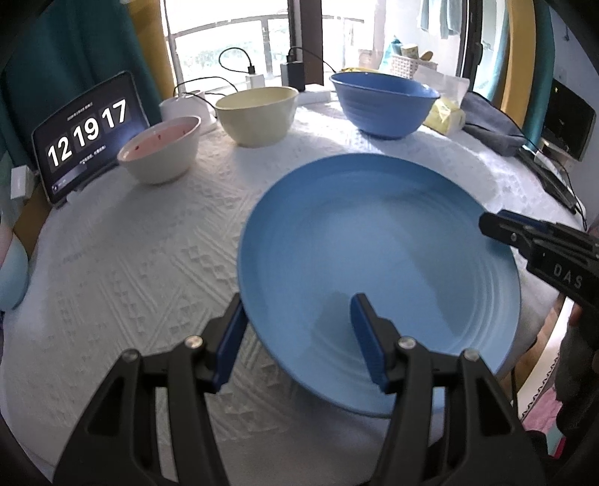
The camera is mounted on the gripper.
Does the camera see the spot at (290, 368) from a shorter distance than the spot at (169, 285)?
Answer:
Yes.
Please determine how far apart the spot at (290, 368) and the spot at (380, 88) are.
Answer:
Roughly 16.6 inches.
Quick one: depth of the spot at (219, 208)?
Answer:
Roughly 8.5 inches.
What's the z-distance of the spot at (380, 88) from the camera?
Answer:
Roughly 12.5 inches.
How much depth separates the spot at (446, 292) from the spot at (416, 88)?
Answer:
Roughly 5.7 inches.
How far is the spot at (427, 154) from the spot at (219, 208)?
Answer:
Roughly 11.0 inches.
